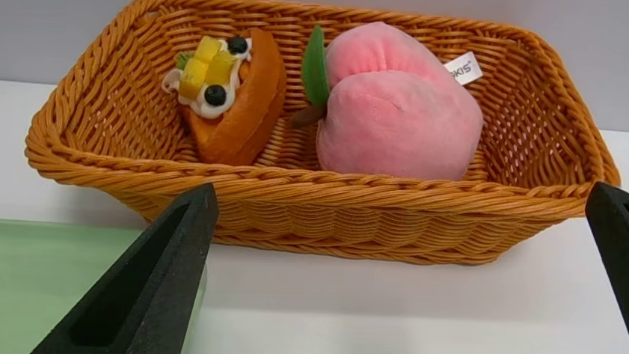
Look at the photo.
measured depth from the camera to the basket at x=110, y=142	11 inches
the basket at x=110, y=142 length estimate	11 inches
